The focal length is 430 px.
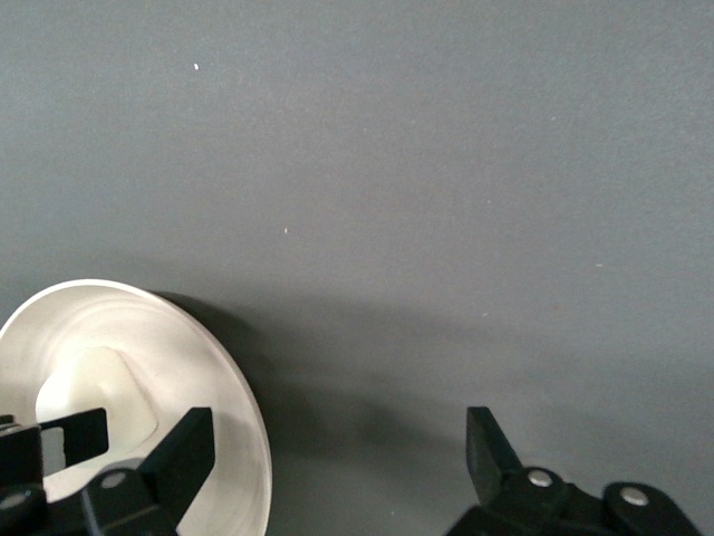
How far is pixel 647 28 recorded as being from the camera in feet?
0.58

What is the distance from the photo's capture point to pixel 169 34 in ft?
0.77

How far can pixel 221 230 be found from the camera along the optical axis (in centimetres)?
24.0

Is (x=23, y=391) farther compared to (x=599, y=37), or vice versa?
(x=23, y=391)

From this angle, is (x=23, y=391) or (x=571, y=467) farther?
(x=23, y=391)

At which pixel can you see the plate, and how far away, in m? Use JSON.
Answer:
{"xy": [179, 357], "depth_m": 0.251}

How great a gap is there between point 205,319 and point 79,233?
10.1cm

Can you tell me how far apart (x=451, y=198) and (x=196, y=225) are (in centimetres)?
14.1

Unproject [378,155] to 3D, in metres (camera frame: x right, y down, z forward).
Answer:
(0.009, -0.056, 0.212)

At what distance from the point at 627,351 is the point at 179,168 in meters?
0.25

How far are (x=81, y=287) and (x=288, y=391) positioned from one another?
0.13 metres

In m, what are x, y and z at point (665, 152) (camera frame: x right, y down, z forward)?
(0.128, -0.049, 0.179)

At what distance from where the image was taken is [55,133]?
0.862 feet

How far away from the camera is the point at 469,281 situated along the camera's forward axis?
0.679ft

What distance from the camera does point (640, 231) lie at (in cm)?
18.5

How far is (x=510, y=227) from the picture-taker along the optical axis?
19.9 centimetres

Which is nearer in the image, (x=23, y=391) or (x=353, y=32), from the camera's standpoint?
(x=353, y=32)

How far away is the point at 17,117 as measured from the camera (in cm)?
26.9
